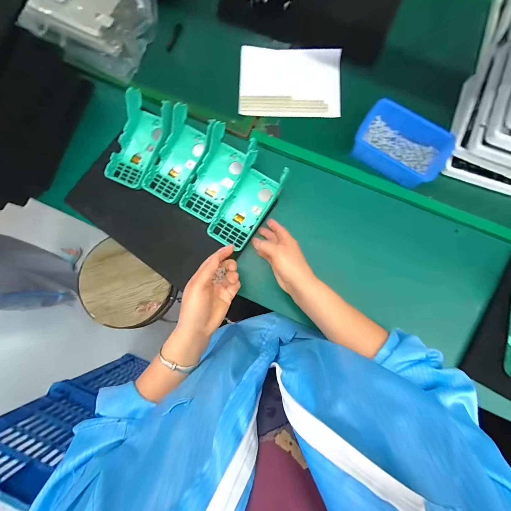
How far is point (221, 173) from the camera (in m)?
0.42
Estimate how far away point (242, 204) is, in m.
0.43
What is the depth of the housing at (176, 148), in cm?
45.5
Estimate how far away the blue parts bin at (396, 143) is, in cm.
43.2
